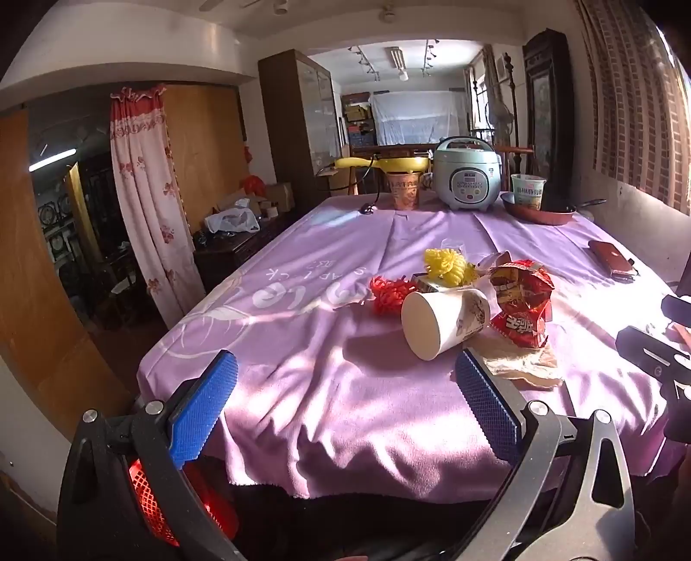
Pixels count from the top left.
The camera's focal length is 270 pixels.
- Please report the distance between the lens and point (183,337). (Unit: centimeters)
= 33.0
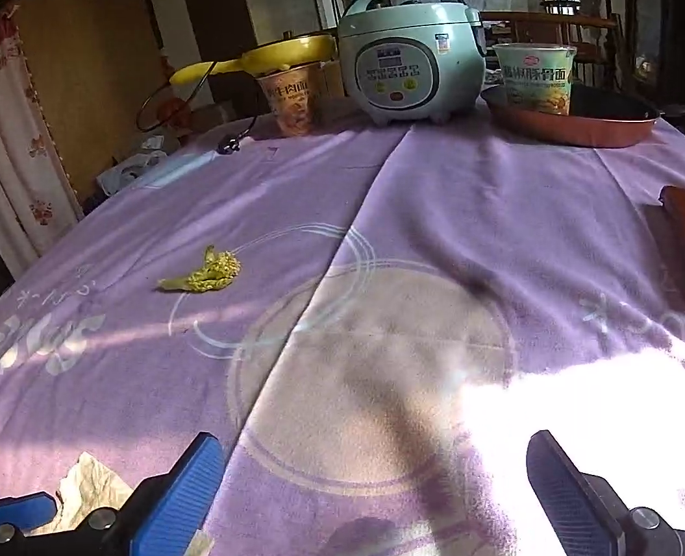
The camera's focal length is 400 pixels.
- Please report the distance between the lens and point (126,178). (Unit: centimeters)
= 179.5
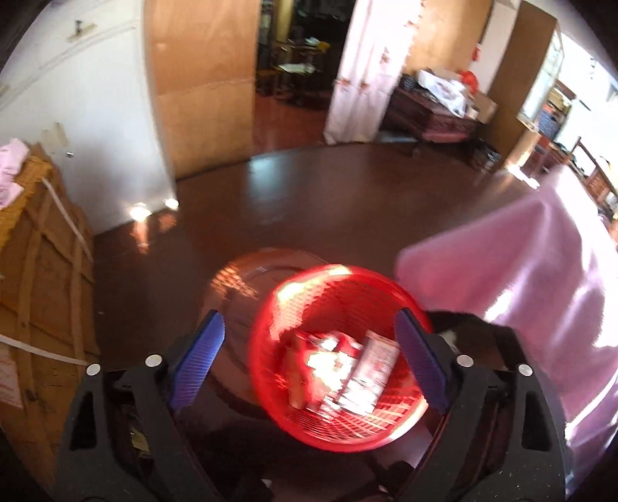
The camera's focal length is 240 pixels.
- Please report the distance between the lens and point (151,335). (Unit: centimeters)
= 65.5
